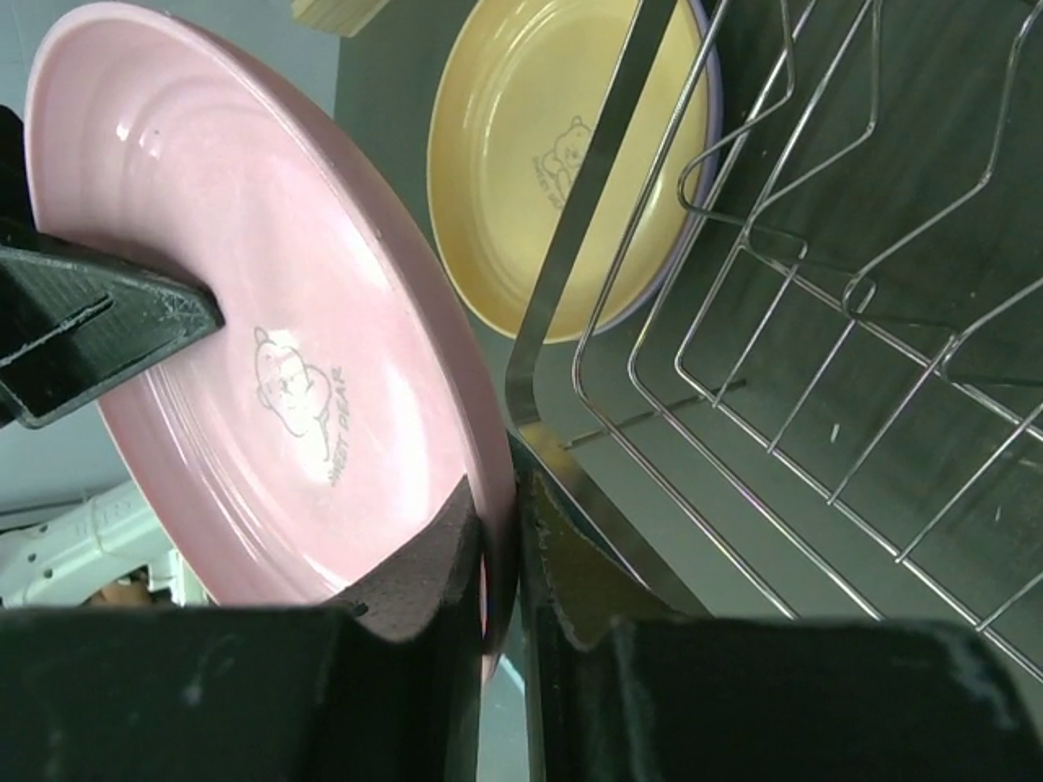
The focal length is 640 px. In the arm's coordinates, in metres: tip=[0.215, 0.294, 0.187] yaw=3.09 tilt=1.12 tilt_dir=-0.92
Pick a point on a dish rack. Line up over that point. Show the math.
Dish rack: pixel (844, 390)
Where the gripper would land: (849, 420)
Gap right in the picture ≈ -0.002 m
Gap up in the picture ≈ 0.012 m
Picture right, in the arm's axes = (cos(yaw), sin(yaw)) = (cos(3.09), sin(3.09)) = (-0.999, 0.052)
Picture up, in the arm's axes = (-sin(yaw), cos(yaw)) = (-0.052, -0.999)
Move = gap right · picture right + gap up · picture up = -0.002 · (-0.999, 0.052) + 0.012 · (-0.052, -0.999) = (0.001, -0.012) m
New position = tip + move = (0.215, 0.294) + (0.001, -0.012) = (0.216, 0.282) m
Distance to move = √(0.001² + (-0.012)²) = 0.012 m
Lined up before the move (within 0.02 m)? 0.012 < 0.02, so yes
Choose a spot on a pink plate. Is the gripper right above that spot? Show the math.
Pink plate: pixel (305, 439)
Where the gripper would land: (849, 420)
Gap right in the picture ≈ -0.078 m
Gap up in the picture ≈ 0.001 m
Picture right, in the arm's axes = (cos(yaw), sin(yaw)) = (cos(3.09), sin(3.09)) = (-0.999, 0.052)
Picture up, in the arm's axes = (-sin(yaw), cos(yaw)) = (-0.052, -0.999)
Move = gap right · picture right + gap up · picture up = -0.078 · (-0.999, 0.052) + 0.001 · (-0.052, -0.999) = (0.078, -0.005) m
New position = tip + move = (0.215, 0.294) + (0.078, -0.005) = (0.293, 0.289) m
Distance to move = √(0.078² + (-0.005)²) = 0.078 m
Lined up (within 0.02 m)? 0.078 ≥ 0.02, so no
